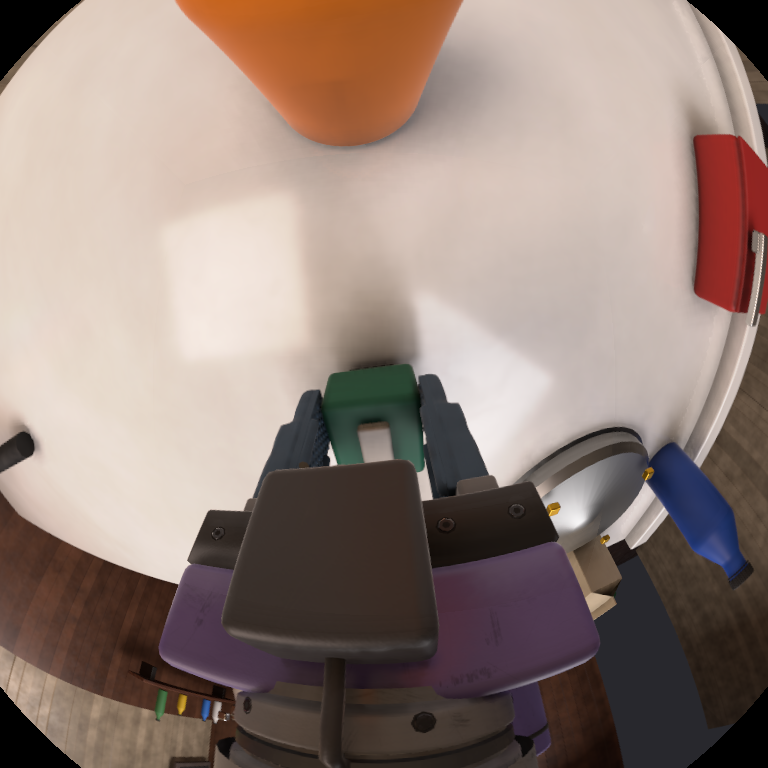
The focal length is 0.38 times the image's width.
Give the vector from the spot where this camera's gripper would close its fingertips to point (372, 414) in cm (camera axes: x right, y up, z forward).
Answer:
(0.1, -0.4, -1.6)

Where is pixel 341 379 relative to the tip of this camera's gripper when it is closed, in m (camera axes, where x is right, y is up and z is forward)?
(-0.017, 0.013, 0.003)

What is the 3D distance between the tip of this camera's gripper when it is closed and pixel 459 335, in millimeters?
71

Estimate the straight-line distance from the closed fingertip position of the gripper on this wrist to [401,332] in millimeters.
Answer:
50

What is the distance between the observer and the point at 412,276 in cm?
16.1

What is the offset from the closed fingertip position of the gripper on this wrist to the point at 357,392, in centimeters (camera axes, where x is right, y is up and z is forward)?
(-0.7, 0.7, -1.1)

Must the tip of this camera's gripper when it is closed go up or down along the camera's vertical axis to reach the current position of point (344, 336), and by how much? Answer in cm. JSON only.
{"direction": "up", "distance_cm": 4.0}

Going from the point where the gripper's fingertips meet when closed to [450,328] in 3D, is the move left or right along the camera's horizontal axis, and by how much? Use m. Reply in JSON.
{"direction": "right", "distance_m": 0.047}

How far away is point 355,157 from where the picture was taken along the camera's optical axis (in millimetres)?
125

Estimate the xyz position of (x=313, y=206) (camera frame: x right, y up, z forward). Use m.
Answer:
(-0.039, 0.097, 0.138)

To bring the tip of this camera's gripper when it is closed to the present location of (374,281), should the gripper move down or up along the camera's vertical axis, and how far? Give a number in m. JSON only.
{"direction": "up", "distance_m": 0.069}

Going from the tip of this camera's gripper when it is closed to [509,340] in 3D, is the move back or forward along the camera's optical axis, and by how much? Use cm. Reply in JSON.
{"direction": "forward", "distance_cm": 2.5}

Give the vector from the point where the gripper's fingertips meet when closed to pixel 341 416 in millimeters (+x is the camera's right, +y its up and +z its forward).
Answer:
(-15, -5, -16)

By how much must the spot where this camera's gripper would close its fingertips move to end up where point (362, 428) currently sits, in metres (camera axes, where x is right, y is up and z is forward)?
(-0.004, -0.011, -0.018)

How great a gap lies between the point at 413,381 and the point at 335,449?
0.06 meters

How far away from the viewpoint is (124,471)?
23.8 cm

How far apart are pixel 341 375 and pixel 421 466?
6.9 cm

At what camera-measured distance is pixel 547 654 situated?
31 mm

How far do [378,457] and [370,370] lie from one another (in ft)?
0.16

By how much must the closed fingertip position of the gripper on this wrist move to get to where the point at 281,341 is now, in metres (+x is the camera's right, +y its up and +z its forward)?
(-0.058, 0.038, 0.019)
